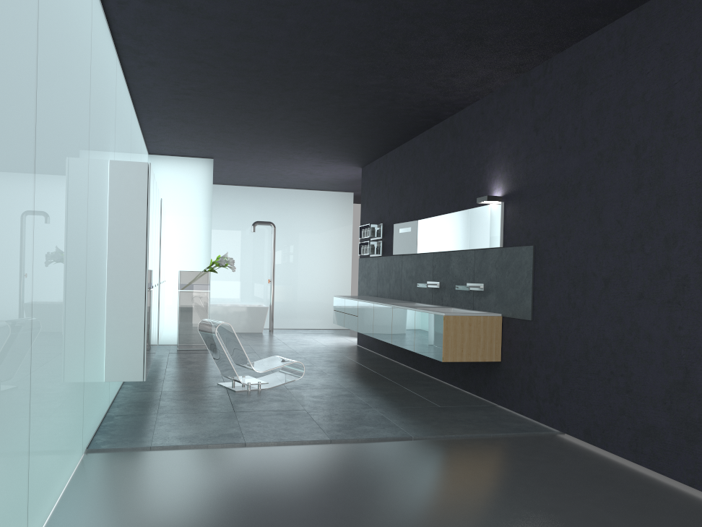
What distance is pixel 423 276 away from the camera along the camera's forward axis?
32.7 feet

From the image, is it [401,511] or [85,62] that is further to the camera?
[85,62]

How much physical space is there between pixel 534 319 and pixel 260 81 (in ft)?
13.8

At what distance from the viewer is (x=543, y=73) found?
269 inches

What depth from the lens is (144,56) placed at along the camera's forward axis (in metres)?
6.94

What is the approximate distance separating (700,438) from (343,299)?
7826 millimetres

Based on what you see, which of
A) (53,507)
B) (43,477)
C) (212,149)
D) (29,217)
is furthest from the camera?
(212,149)

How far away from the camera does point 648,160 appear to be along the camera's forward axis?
5232mm

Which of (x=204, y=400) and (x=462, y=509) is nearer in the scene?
(x=462, y=509)

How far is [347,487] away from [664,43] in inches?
165

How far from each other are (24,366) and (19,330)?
0.23 m

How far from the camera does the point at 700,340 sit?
4634mm

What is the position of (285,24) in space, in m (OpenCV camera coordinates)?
(-0.60, -2.20, 5.97)

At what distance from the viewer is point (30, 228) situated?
3221mm

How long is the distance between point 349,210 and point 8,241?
14990mm

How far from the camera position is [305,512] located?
400 centimetres

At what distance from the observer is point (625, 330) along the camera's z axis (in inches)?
214

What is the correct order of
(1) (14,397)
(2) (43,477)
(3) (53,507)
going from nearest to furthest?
(1) (14,397) < (2) (43,477) < (3) (53,507)

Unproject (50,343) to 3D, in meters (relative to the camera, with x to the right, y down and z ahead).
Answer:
(-1.78, 0.47, 3.76)

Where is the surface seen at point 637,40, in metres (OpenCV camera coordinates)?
(2.39, -1.86, 5.43)

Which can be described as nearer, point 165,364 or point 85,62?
point 85,62

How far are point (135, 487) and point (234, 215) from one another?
12915 mm

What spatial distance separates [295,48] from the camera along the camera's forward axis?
6.61 meters
